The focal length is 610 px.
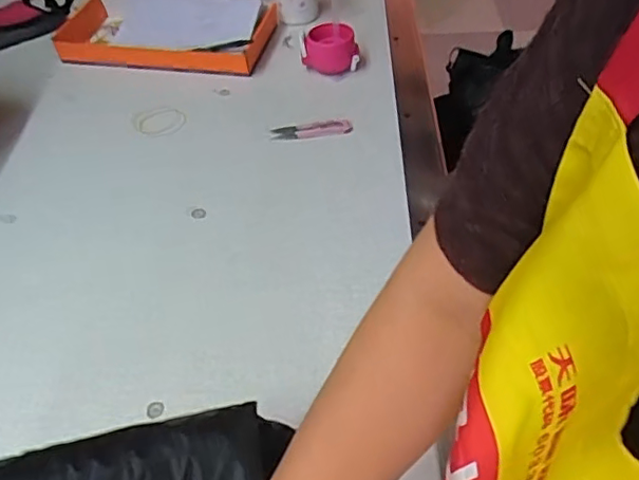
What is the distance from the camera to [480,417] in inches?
10.63

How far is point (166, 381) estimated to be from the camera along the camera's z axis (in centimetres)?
54.5

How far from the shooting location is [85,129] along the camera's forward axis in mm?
799

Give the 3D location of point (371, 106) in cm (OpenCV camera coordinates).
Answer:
(6.8, -17.6, 80.3)

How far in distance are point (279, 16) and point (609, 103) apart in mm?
807

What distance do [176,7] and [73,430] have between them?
711 mm

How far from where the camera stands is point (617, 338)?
0.685ft

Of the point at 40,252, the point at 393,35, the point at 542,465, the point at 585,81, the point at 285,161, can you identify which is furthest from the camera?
the point at 393,35

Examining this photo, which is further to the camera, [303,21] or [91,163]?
[303,21]

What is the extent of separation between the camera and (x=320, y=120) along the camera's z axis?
2.601 ft

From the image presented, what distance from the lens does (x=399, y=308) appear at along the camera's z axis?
0.35 m

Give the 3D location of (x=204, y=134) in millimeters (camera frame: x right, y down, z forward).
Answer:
(-149, -136, 787)

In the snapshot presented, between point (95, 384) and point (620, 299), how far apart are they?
471 millimetres

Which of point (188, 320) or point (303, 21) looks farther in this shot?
point (303, 21)

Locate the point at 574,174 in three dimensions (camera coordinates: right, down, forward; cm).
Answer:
(10.9, -2.8, 26.0)

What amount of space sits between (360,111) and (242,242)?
0.26 metres

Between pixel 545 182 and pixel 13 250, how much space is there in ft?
1.96

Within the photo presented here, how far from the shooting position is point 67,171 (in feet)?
2.46

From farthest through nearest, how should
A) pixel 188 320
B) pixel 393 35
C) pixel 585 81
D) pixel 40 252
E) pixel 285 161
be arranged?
pixel 393 35 → pixel 285 161 → pixel 40 252 → pixel 188 320 → pixel 585 81

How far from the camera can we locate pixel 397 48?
0.95 meters

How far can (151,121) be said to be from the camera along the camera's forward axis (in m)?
0.81

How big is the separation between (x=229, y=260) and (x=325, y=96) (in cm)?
30.5

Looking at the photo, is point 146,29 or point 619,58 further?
point 146,29
